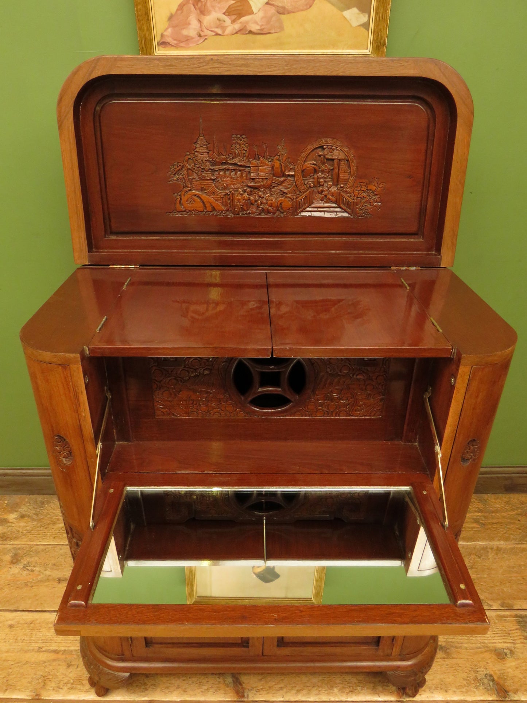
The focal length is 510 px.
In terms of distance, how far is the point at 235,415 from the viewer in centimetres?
121

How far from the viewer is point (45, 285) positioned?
1.63 metres

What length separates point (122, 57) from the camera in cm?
111

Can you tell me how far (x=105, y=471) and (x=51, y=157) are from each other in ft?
2.97

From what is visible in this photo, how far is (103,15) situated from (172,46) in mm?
205

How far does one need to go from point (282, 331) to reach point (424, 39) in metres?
0.91

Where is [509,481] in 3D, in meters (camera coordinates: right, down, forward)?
(0.95, 0.50, 1.97)

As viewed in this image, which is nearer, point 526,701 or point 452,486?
point 452,486

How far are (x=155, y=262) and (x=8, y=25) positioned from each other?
28.2 inches

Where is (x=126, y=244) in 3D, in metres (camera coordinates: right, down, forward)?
(-0.34, -0.27, 1.28)

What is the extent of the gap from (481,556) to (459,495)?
761mm

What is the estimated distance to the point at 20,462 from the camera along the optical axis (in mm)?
1929

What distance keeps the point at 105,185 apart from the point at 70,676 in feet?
4.23

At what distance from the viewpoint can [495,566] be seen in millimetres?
1692

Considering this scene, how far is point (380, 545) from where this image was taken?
1.08 m

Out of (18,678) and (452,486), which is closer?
(452,486)

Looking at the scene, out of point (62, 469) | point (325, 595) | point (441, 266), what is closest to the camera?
point (325, 595)

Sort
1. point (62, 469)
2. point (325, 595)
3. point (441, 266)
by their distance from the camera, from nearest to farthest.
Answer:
point (325, 595) → point (62, 469) → point (441, 266)

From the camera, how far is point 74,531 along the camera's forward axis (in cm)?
120

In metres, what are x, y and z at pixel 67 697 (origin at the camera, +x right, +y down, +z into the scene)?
(-0.51, 0.90, 1.33)

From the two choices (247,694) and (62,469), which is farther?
(247,694)

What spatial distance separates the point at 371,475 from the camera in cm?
116

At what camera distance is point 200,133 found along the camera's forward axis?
1.20 m
